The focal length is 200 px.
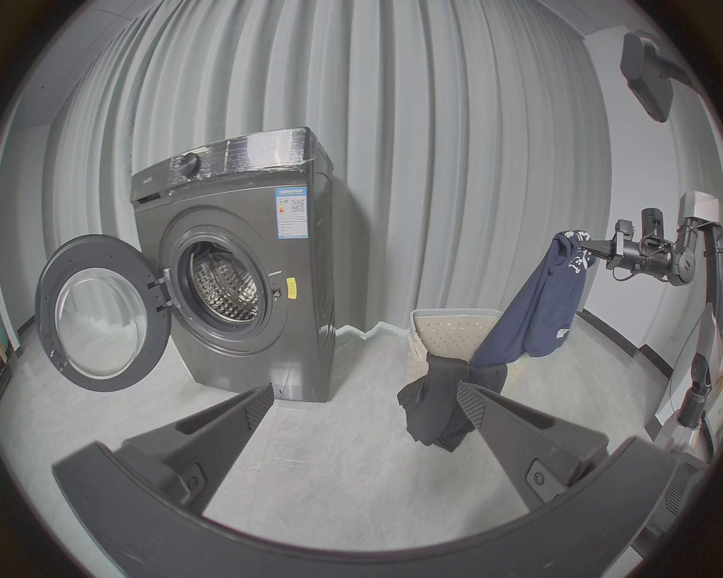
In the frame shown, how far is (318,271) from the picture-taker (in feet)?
1.647

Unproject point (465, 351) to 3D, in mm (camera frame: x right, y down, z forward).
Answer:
(437, 268, 736)

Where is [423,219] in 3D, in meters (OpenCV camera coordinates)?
(0.302, -0.328, 0.888)

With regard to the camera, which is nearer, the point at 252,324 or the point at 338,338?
the point at 252,324

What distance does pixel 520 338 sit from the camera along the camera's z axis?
42.1 cm

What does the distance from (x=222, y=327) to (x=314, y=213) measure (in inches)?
19.47

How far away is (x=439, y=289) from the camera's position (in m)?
1.037

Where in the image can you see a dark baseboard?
(611, 335)

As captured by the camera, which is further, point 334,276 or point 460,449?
point 334,276

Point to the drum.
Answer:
[221, 283]

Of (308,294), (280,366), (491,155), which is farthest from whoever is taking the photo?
(491,155)

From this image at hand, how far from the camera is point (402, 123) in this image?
73.2cm

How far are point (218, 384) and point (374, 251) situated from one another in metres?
0.926

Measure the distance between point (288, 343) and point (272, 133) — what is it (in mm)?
547

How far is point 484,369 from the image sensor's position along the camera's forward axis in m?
0.429

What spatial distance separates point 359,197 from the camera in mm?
862

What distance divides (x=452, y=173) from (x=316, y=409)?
119.2 centimetres

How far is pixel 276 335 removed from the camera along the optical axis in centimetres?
54.1

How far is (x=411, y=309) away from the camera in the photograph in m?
1.082
